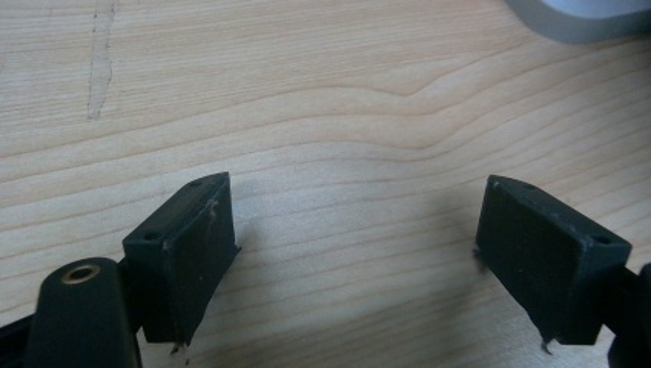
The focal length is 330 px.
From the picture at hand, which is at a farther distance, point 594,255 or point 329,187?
point 329,187

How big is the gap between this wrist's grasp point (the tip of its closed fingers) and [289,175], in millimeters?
25

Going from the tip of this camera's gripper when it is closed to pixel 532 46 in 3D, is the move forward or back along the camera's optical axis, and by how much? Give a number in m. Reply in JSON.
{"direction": "forward", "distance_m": 0.030}

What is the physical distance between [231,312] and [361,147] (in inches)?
2.72

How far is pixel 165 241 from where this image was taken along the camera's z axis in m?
0.060

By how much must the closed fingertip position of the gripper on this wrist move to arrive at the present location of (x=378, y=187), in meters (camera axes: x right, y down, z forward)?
(0.008, -0.006, 0.000)

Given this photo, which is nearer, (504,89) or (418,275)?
(418,275)

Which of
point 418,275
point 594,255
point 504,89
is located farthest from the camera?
point 504,89

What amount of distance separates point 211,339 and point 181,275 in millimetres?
40

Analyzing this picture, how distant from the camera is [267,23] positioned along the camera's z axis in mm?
151

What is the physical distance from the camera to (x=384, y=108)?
0.423 feet

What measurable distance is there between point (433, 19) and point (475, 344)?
13.4 centimetres

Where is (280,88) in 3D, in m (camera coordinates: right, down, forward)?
(-0.018, -0.039, 0.134)

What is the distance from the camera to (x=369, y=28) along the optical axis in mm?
149

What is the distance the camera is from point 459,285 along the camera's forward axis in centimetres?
9.9

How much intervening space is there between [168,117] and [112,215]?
0.042m

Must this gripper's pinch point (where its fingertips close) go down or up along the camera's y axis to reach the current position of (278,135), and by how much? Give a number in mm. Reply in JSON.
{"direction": "up", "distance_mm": 25}

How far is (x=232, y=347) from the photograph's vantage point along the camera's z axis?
0.093 metres

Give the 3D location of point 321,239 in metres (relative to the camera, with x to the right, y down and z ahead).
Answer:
(-0.001, 0.018, 0.106)

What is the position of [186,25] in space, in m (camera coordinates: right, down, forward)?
(-0.064, -0.073, 0.152)

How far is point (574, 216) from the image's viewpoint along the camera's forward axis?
67mm

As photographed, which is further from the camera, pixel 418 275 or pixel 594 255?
pixel 418 275

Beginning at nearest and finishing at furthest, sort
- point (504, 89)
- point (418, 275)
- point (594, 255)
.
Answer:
point (594, 255) < point (418, 275) < point (504, 89)

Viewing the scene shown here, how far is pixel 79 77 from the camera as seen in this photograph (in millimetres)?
138

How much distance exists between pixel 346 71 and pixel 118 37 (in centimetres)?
10.4

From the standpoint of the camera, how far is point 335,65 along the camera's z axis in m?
0.139

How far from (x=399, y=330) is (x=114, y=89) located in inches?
5.51
